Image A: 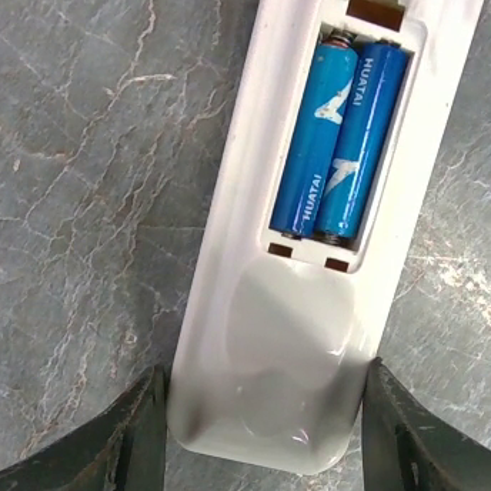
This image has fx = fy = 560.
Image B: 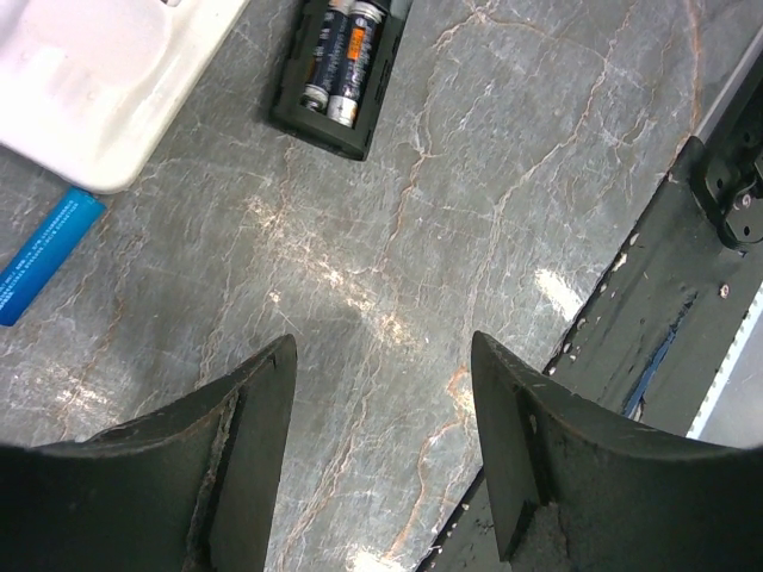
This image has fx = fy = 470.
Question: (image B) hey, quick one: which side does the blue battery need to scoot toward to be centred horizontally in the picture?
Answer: right

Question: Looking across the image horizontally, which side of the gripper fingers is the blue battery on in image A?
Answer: right

